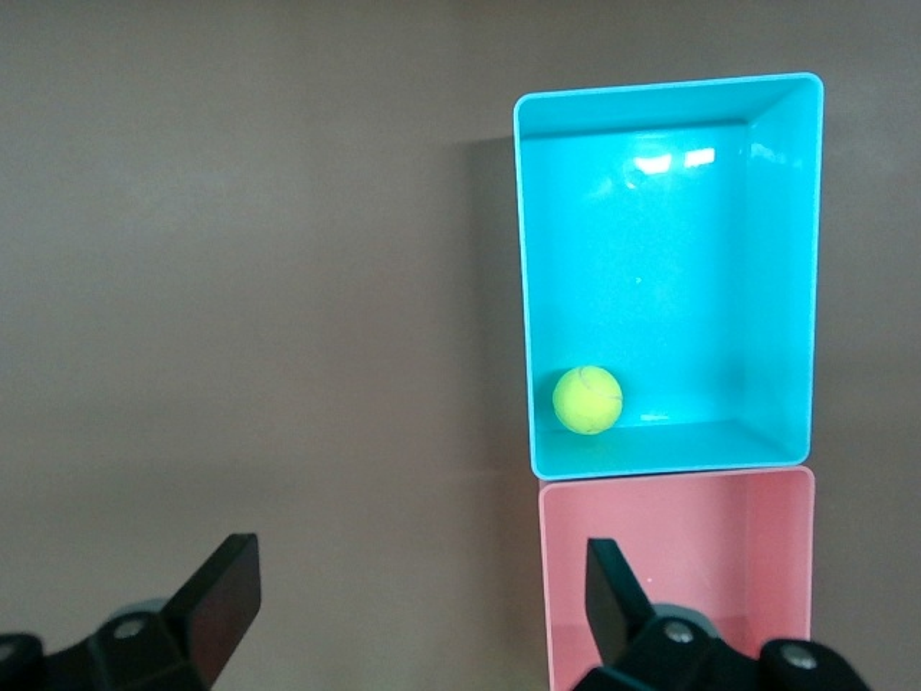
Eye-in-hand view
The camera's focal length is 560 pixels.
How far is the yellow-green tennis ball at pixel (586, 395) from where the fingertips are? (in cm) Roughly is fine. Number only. 37
